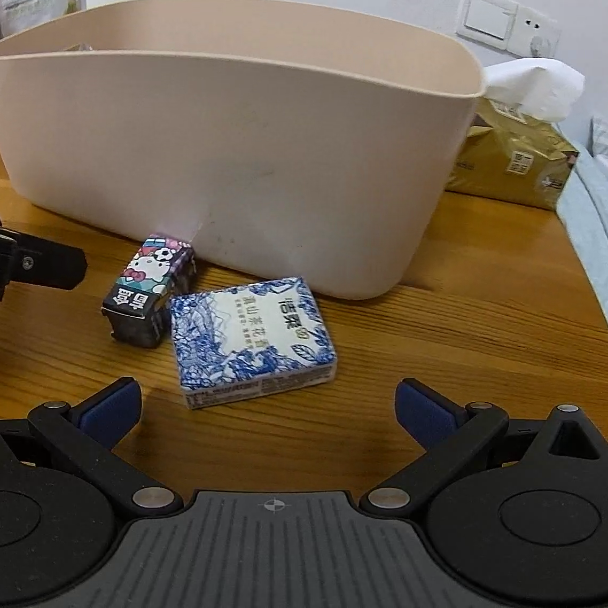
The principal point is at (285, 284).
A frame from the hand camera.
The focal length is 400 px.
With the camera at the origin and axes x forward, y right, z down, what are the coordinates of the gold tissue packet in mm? (259, 186, -102)
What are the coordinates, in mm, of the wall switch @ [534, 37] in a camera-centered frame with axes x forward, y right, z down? (430, 405, -394)
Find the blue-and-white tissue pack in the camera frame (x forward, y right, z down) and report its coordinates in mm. (161, -10, 21)
